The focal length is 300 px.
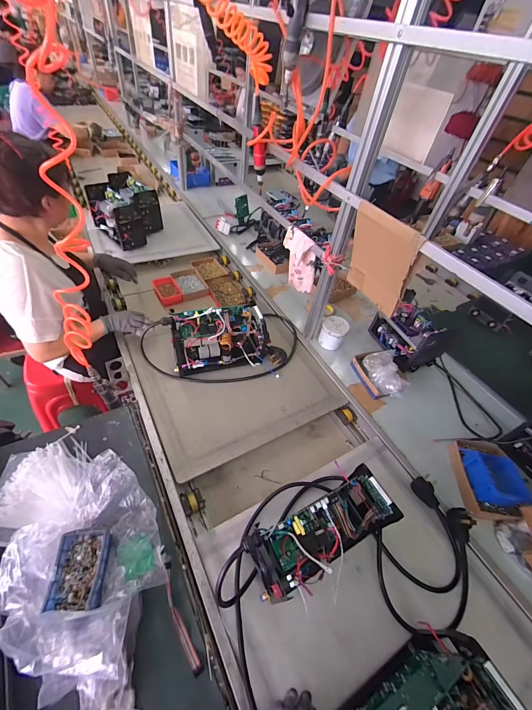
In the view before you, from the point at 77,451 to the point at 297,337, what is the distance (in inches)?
31.71

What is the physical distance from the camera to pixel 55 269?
89.9cm

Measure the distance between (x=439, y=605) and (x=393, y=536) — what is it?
0.15m

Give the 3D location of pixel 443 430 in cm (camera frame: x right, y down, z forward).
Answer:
(60.1, 25.5, 100.9)

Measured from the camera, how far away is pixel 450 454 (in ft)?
2.89

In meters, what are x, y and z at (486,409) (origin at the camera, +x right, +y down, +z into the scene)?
(0.776, 0.193, 1.051)

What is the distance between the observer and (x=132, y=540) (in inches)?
25.98

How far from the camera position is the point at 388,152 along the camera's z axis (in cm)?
120.0

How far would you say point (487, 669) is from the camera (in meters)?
0.47

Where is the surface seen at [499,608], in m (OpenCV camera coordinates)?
(0.537, 0.583, 0.687)

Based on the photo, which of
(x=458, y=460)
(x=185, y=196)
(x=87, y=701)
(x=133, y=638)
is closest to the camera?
(x=87, y=701)

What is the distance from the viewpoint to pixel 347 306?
4.444ft

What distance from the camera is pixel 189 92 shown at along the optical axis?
1529 mm

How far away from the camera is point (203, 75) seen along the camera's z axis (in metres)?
1.29

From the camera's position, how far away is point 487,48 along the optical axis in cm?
49.4

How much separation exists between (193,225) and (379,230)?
1269 mm

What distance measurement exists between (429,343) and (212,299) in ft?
3.00

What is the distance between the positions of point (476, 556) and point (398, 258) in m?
0.76

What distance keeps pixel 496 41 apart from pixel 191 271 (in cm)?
125.5

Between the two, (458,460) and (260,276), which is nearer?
(458,460)

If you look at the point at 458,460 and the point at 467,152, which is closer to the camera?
the point at 458,460

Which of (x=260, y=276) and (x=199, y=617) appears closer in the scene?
(x=199, y=617)

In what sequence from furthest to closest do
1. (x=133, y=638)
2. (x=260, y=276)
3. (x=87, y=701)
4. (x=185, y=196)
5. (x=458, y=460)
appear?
(x=185, y=196) > (x=260, y=276) > (x=458, y=460) > (x=133, y=638) > (x=87, y=701)
